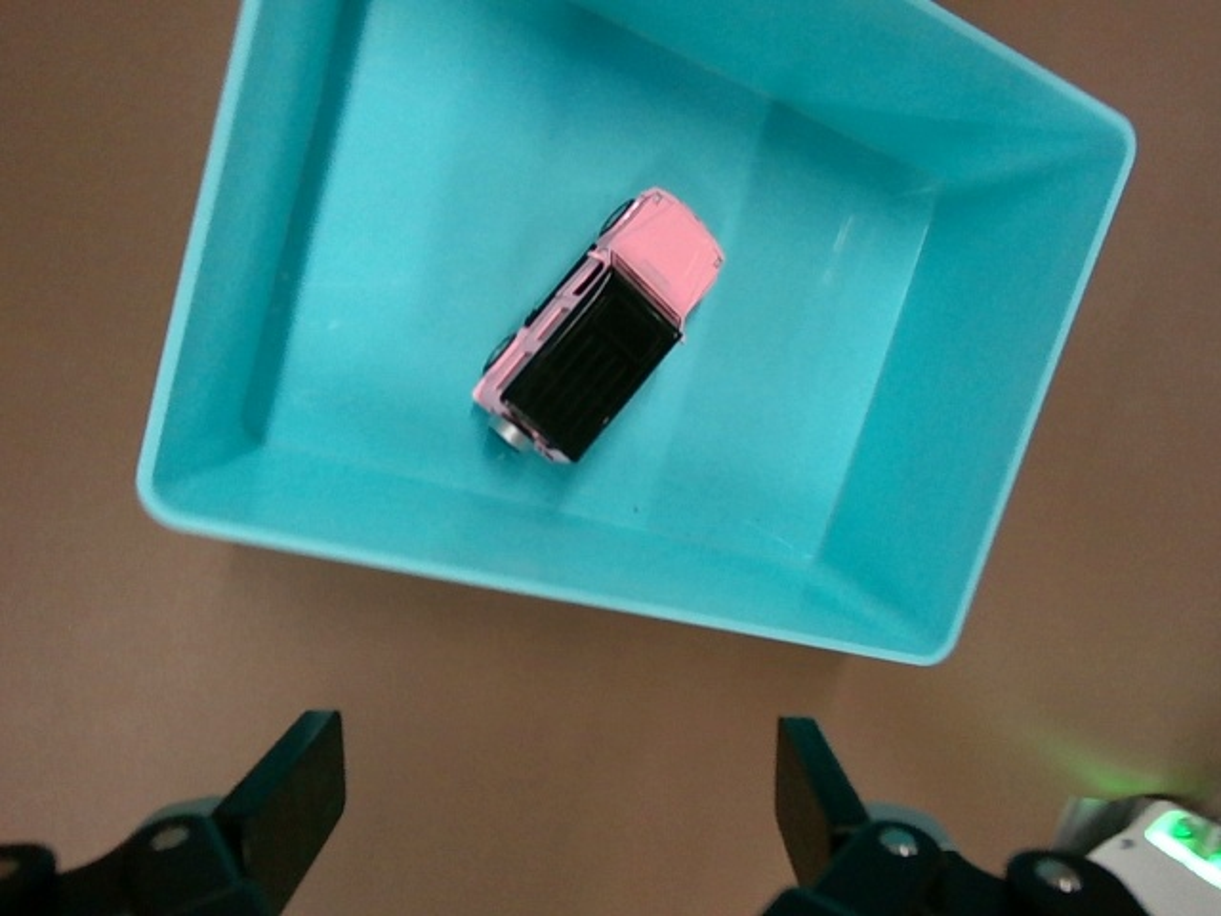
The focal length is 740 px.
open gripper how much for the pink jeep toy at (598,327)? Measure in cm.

That'd be about 5.4 cm.

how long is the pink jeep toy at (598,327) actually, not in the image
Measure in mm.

Around 128 mm, longest side.

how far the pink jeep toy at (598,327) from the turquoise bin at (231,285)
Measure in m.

My estimate is 0.137 m.

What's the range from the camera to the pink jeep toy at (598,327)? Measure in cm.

It's about 30.9 cm away.

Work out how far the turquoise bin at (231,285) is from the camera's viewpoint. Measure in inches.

I'd say 9.5 in.

